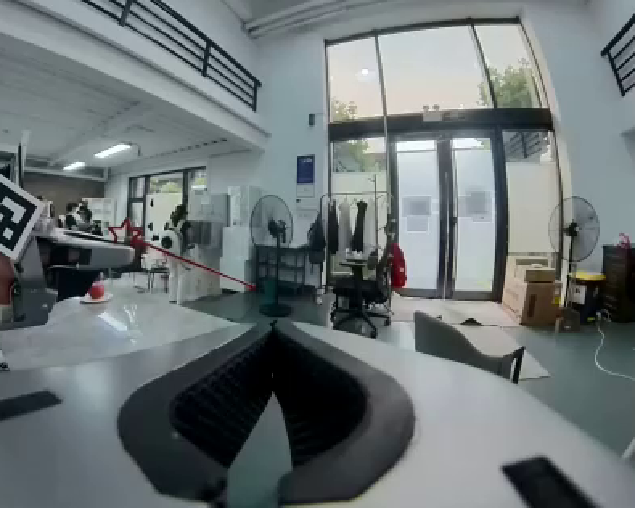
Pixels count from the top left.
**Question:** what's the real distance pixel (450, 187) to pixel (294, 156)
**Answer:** 2.44 meters

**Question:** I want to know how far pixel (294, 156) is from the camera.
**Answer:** 3.70 meters

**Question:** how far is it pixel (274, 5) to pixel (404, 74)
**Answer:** 2.76 meters

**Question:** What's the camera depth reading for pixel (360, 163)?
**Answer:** 3.71 meters

